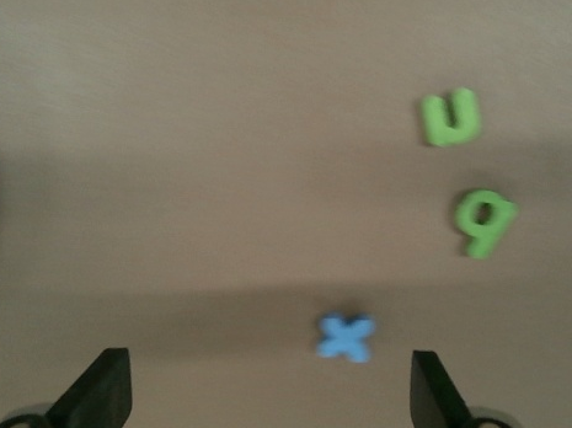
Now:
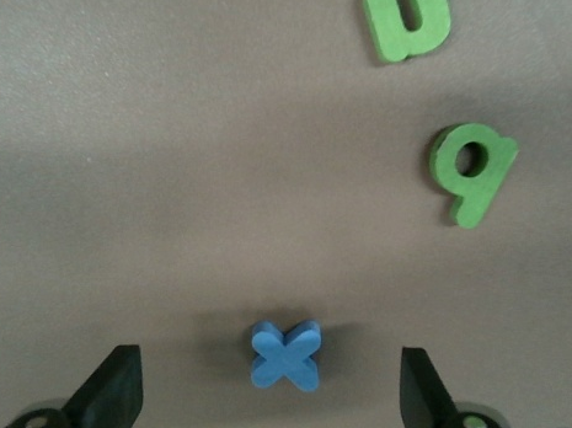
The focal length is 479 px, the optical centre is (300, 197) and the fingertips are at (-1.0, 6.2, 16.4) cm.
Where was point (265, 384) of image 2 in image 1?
[326, 354]
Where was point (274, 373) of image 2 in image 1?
[335, 347]
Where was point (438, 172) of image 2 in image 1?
[460, 220]
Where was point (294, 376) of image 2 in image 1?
[349, 351]
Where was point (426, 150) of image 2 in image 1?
[453, 204]
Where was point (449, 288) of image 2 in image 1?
[462, 299]
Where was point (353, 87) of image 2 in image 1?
[407, 158]
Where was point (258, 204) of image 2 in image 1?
[333, 229]
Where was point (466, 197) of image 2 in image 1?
[479, 238]
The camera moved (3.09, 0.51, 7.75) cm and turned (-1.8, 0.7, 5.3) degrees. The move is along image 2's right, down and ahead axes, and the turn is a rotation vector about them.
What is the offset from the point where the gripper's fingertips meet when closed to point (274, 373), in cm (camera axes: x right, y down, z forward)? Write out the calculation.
Same point in image 1: (335, 347)
Lens distortion: small
Corrected for the turn = (335, 347) rotated by (1.8, -0.7, -5.3) degrees = (342, 327)
Disparity in x = 342 - 274 = 68 px
Pixels from centre = 342 - 300 = 42 px
Depth = (focal length * move right - pixels from centre * move ahead) / disparity = (479 * 3.09 - 42 * 7.75) / 68 = (1480.11 - 325.5) / 68 = 1154.61 / 68 = 17.0 cm
Right of the camera = (x - centre x) * depth / focal length = (274 - 300) * 17.0 / 479 = -0.9 cm
Down from the camera = (y - centre y) * depth / focal length = (373 - 197) * 17.0 / 479 = 6.2 cm
From the fingertips = (right, down, depth) - fingertips = (-0.9, 6.2, 17.0) - (-1.0, 6.2, 16.4) = (0.1, 0.0, 0.6) cm
Between the fingers? yes
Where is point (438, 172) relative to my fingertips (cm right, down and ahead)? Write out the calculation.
Same point in image 1: (460, 220)
Lens distortion: small, but the point shifts too little to triangulate reliably
Estimated depth ~ 15.3 cm
Right of the camera = (x - centre x) * depth / focal length = (438 - 300) * 15.3 / 479 = 4.4 cm
Down from the camera = (y - centre y) * depth / focal length = (172 - 197) * 15.3 / 479 = -0.8 cm
From the fingertips = (right, down, depth) - fingertips = (4.4, -0.8, 15.3) - (-1.0, 6.2, 16.4) = (5.4, -7.0, -1.1) cm
Between the fingers? no
